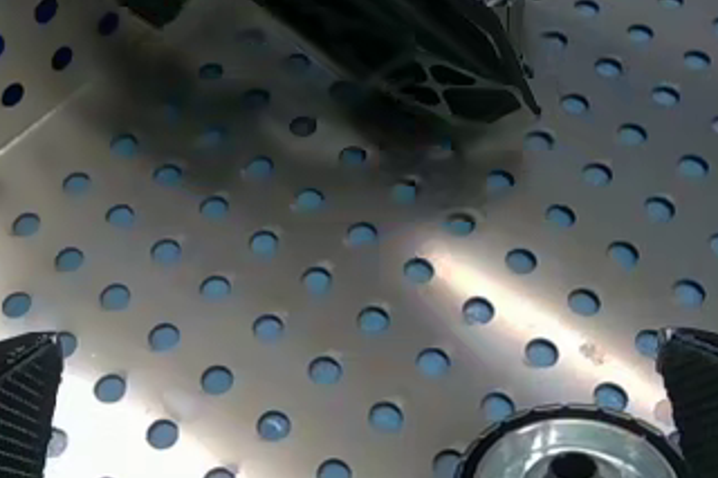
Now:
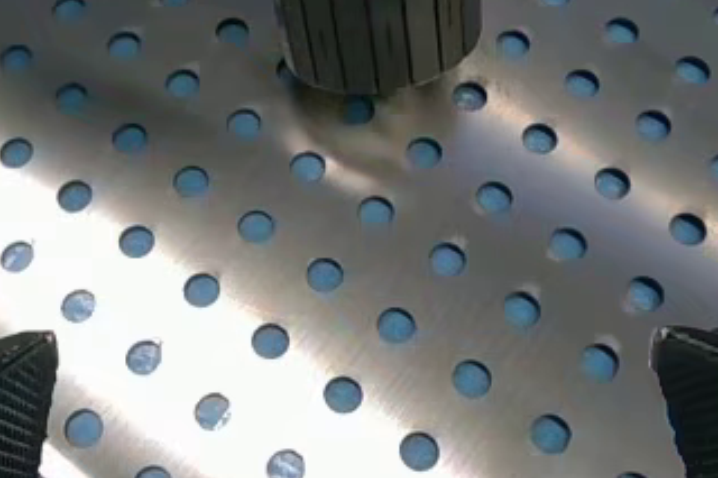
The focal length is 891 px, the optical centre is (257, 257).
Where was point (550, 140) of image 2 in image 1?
out of view
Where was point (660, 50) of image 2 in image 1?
out of view
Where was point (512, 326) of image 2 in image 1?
out of view
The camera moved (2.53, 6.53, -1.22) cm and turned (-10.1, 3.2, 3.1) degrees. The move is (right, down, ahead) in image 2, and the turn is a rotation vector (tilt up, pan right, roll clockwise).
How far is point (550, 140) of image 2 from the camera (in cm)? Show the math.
Match in image 1: out of view, so can't triangulate
Depth ≈ 19.2 cm
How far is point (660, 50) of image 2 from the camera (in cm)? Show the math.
Match in image 1: out of view, so can't triangulate
Depth ≈ 19.7 cm
